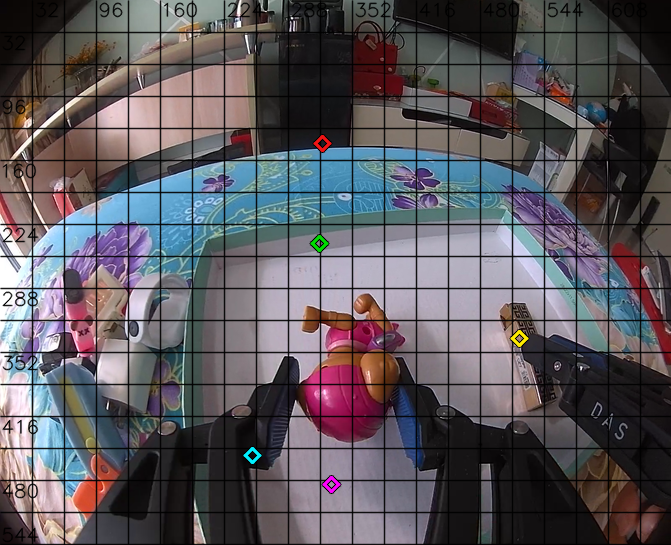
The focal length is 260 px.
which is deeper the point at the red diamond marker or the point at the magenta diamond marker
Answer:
The point at the red diamond marker
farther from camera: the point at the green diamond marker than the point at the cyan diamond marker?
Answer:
Yes
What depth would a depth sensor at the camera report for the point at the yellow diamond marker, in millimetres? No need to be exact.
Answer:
Roughly 147 mm
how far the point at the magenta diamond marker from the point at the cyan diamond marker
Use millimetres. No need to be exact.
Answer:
Roughly 71 mm
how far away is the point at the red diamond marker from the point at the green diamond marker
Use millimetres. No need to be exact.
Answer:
Roughly 1127 mm
